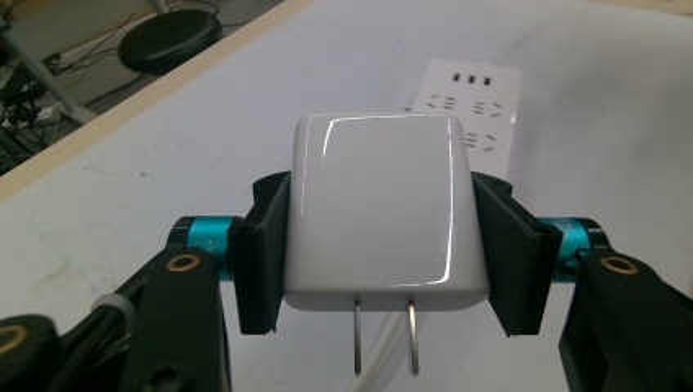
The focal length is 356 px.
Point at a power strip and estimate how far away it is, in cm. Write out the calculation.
Location: (470, 102)
Endpoints: (410, 106), (514, 123)
Size in the image = sqrt((514 - 410)**2 + (123 - 106)**2) = 105 px
Physical size ~ 8.6 cm
Distance from the camera = focal length * physical size / size in the image = 356 * 8.6 / 105 = 29.2 cm
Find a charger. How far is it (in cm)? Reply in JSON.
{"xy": [380, 209], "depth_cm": 9.4}
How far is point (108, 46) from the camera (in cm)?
201.5
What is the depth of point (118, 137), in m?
0.379
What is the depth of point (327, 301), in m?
0.089
